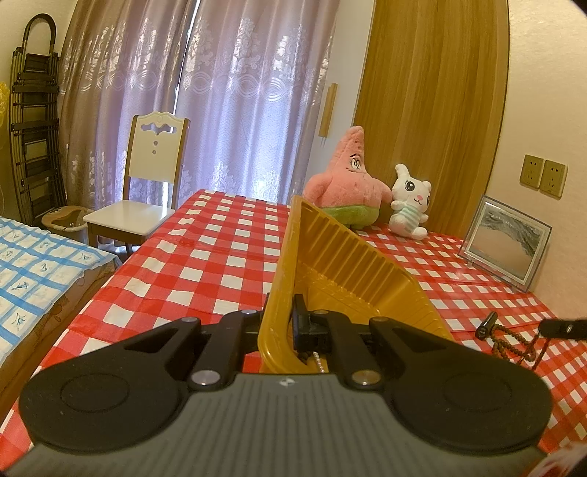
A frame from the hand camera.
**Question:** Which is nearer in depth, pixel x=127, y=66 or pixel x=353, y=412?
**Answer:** Pretty sure it's pixel x=353, y=412.

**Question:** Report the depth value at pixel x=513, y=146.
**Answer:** 59.8 centimeters.

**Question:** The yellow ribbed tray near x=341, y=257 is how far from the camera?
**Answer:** Somewhere near 33.5 centimeters.

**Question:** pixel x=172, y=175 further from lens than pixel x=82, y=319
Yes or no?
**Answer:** yes

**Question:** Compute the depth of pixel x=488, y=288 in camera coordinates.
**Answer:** 46.7 centimeters.

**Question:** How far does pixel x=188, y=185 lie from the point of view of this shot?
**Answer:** Approximately 152.2 centimeters.

